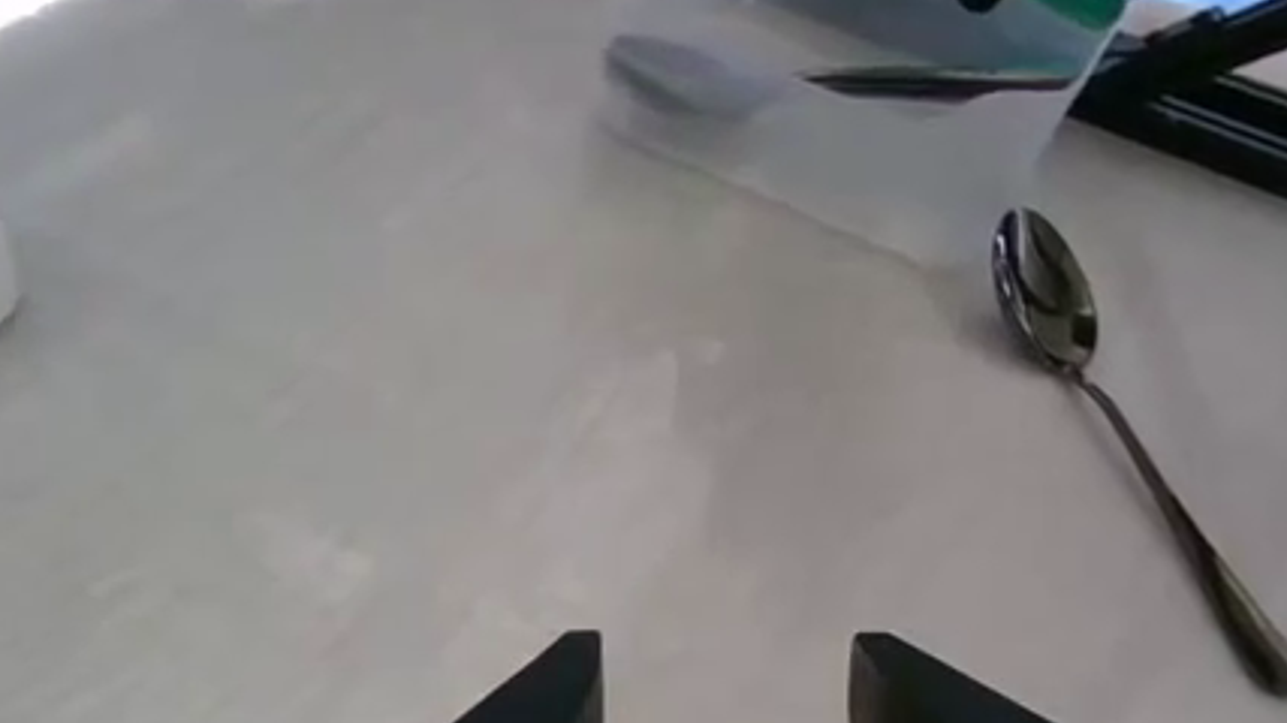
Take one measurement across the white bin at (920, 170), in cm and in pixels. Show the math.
True size ≈ 18.9 cm
Opposite edges: (604, 111), (1065, 111)
Apparent size = 1065 - 604 = 461 px
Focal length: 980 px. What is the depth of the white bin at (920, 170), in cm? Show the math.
Depth = focal length × true size / apparent size = 980 × 18.9 / 461 = 40.2 cm
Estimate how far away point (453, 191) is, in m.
0.404
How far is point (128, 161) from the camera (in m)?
0.389
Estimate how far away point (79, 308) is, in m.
0.337
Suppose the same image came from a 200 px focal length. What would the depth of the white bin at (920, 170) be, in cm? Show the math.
Depth = focal length × true size / apparent size = 200 × 18.9 / 461 = 8.2 cm
